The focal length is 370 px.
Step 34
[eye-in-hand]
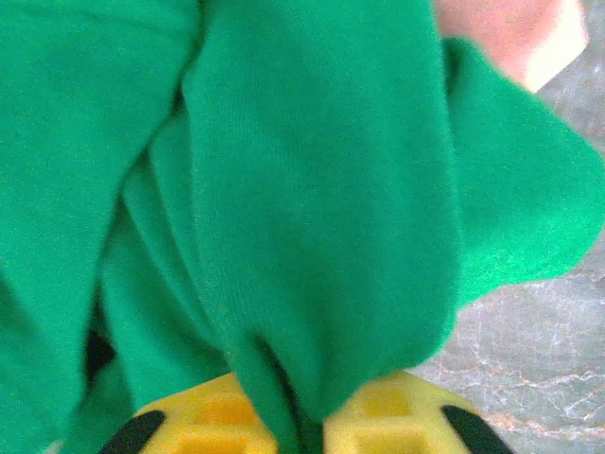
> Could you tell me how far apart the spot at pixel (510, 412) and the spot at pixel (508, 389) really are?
17 mm
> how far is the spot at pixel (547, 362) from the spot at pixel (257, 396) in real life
266 mm
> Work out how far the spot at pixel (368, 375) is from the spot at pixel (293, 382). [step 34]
14 mm
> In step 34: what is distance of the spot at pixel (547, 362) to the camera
255 mm
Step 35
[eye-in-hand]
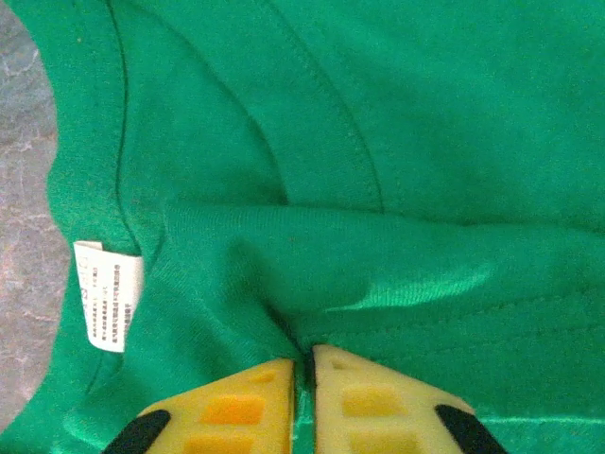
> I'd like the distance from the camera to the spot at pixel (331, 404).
65 mm
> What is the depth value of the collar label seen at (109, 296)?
106 mm
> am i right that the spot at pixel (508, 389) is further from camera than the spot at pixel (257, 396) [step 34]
Yep
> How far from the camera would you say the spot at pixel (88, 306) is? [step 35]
109 mm
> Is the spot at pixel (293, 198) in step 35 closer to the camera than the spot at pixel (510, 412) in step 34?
Yep
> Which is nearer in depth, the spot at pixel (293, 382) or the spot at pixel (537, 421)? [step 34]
The spot at pixel (293, 382)
